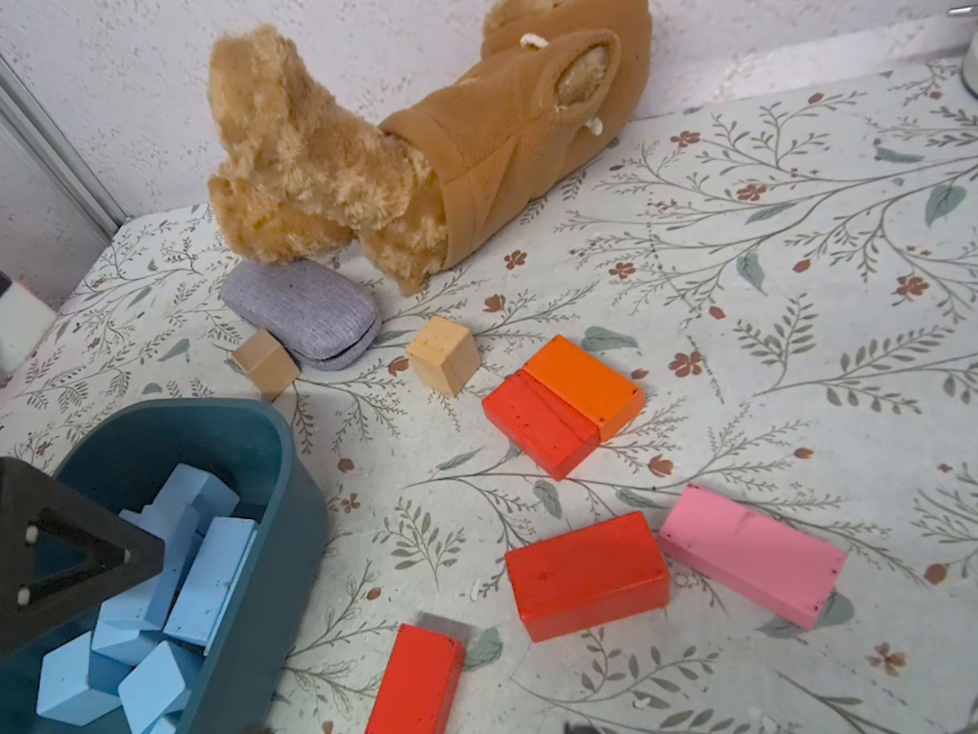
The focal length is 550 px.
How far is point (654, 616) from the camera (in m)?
0.230
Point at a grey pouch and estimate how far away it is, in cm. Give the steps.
Position in the image: (296, 299)
Endpoints: (276, 338), (330, 269)
Apparent span = √((330 - 276)² + (338 - 269)²) = 88 px
Physical span ≈ 5.9 cm
Depth = focal length × physical span / apparent span = 550 × 5.9 / 88 = 36.9 cm
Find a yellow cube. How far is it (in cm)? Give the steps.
Position in the image: (444, 353)
Endpoints: (418, 334), (472, 376)
Apparent span = √((472 - 418)² + (376 - 334)²) = 68 px
Physical span ≈ 3.9 cm
Depth = focal length × physical span / apparent span = 550 × 3.9 / 68 = 31.5 cm
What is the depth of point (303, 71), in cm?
28.0
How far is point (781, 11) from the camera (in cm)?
38.1
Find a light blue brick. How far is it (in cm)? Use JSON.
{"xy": [78, 677], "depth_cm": 27.6}
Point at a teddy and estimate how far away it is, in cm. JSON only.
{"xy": [422, 183], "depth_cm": 32.8}
